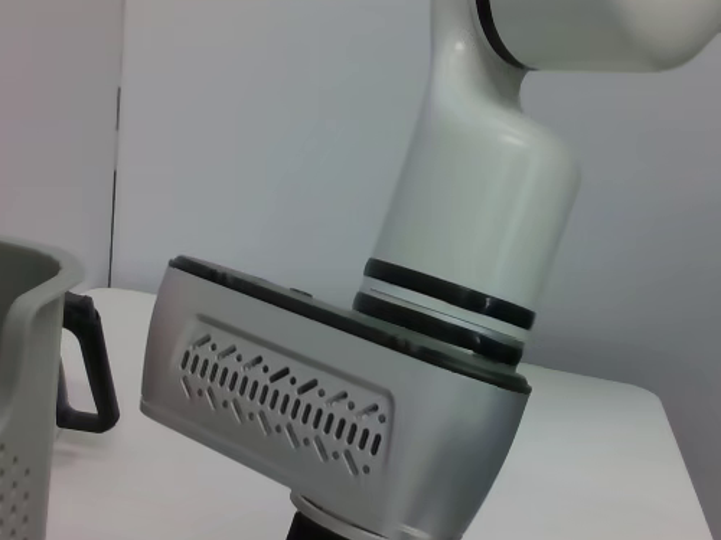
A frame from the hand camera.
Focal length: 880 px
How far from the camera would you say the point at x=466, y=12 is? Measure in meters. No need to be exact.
Its depth is about 0.30 m.
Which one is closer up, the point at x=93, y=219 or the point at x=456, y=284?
Pretty sure it's the point at x=456, y=284.
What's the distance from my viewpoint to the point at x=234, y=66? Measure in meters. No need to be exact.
Its depth is about 0.89 m.
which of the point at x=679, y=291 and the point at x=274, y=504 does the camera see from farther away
The point at x=679, y=291, by depth.
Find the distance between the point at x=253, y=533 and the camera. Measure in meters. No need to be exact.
Somewhere near 0.52 m.
